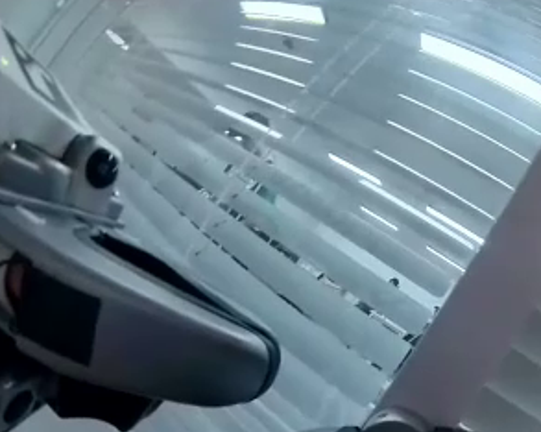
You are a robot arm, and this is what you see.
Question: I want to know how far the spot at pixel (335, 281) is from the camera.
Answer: ~147 mm

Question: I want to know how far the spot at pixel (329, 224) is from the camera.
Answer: ~160 mm

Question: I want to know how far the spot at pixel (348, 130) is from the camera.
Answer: ~177 mm

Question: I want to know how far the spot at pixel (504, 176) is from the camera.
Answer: ~116 mm

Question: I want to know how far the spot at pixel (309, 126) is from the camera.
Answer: ~193 mm

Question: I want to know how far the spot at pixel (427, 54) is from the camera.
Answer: ~170 mm

